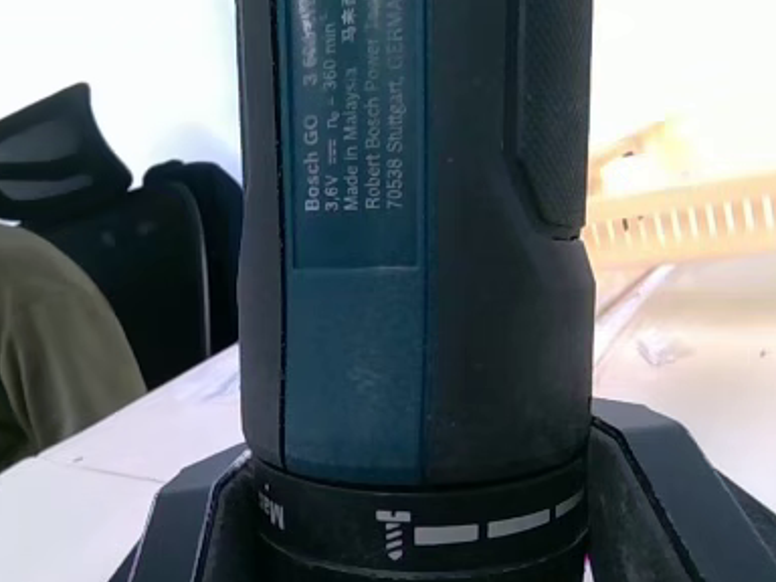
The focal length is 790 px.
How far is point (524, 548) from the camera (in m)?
0.077
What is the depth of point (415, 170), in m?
0.068
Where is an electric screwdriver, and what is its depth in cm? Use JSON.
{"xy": [415, 79], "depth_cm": 6.7}
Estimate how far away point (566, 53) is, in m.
0.071
